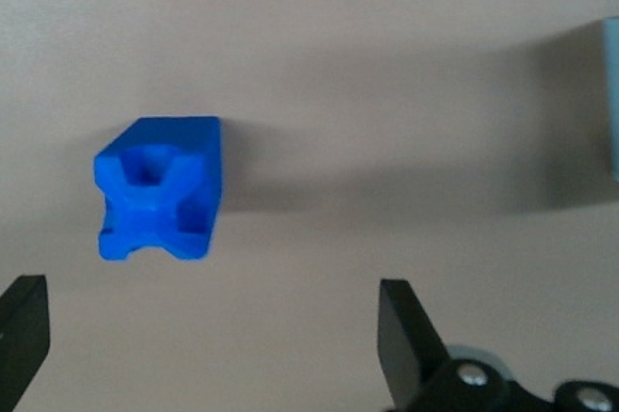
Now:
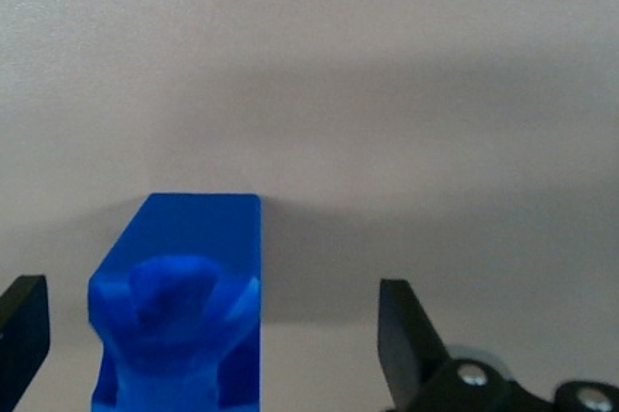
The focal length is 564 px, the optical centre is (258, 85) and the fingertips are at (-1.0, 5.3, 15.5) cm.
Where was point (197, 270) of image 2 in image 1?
[168, 153]
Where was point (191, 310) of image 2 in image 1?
[163, 176]
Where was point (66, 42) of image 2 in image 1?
[73, 8]
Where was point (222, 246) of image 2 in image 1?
[187, 141]
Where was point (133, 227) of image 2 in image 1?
[123, 134]
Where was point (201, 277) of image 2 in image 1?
[167, 155]
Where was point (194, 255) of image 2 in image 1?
[166, 144]
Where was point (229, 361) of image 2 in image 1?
[186, 204]
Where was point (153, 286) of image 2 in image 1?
[136, 161]
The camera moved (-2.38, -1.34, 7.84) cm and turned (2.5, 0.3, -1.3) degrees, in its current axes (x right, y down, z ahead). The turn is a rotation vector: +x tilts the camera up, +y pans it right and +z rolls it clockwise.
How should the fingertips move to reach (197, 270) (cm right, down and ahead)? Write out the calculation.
Same point in image 1: (168, 153)
Lens distortion: small
Without the rotation = (168, 153) rotated by (-2.5, -0.3, 1.3) degrees = (163, 176)
Shift in y = 176 − 270 = -94 px
Pixels from centre = 176 − 85 = 91 px
Depth = (focal length × move down − pixels from centre × move ahead) ÷ shift = (564 × (-1.34) − 91 × 7.84) ÷ (-94) = (-755.76 − 713.44) ÷ (-94) = -1469.2 ÷ (-94) = 15.6 cm
Right of the camera = (x − centre x) × depth ÷ focal length = (197 − 258) × 15.6 ÷ 564 = -1.7 cm
Down from the camera = (y − centre y) × depth ÷ focal length = (270 − 85) × 15.6 ÷ 564 = 5.1 cm
From the fingertips = (right, down, depth) − fingertips = (-1.7, 5.1, 15.6) − (-1.0, 5.3, 15.5) = (-0.7, -0.2, 0.1) cm
Would the fingertips close on that exact spot? yes
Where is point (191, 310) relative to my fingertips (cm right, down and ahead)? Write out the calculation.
Same point in image 1: (163, 176)
Lens distortion: small
Without the rotation = (163, 176) rotated by (-2.5, -0.3, 1.3) degrees = (157, 199)
Shift in y = 199 − 310 = -111 px
Pixels from centre = 199 − 85 = 114 px
Depth = (focal length × move down − pixels from centre × move ahead) ÷ shift = (564 × (-1.34) − 114 × 7.84) ÷ (-111) = (-755.76 − 893.76) ÷ (-111) = -1649.52 ÷ (-111) = 14.9 cm
Right of the camera = (x − centre x) × depth ÷ focal length = (191 − 258) × 14.9 ÷ 564 = -1.8 cm
Down from the camera = (y − centre y) × depth ÷ focal length = (310 − 85) × 14.9 ÷ 564 = 5.9 cm
From the fingertips = (right, down, depth) − fingertips = (-1.8, 5.9, 14.9) − (-1.0, 5.3, 15.5) = (-0.8, 0.6, -0.6) cm
Would the fingertips close on that exact spot? yes
